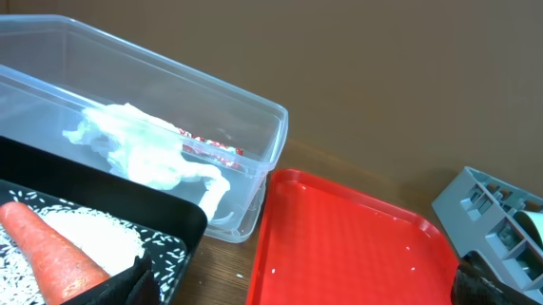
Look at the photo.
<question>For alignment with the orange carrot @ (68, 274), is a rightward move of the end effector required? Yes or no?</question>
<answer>No</answer>
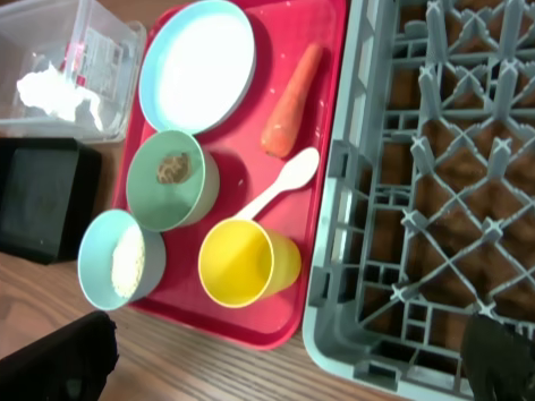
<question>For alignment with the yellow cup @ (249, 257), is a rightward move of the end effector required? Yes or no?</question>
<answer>No</answer>
